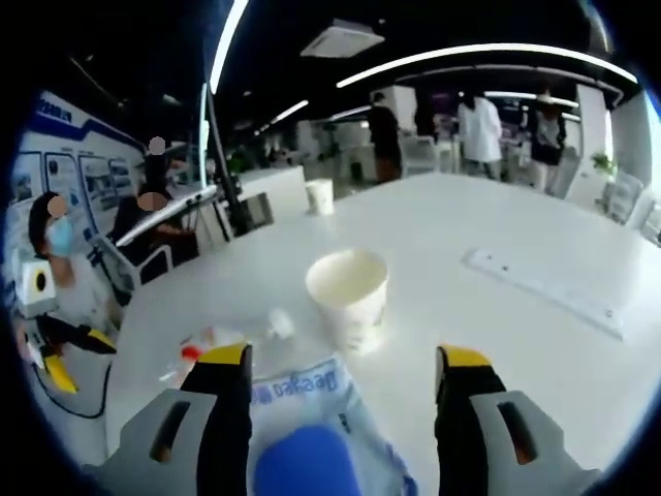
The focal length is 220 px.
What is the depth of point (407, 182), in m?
0.75
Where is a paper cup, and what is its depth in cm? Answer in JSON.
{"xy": [320, 188], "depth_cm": 52.1}
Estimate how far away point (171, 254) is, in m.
1.18
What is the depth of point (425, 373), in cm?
15.8
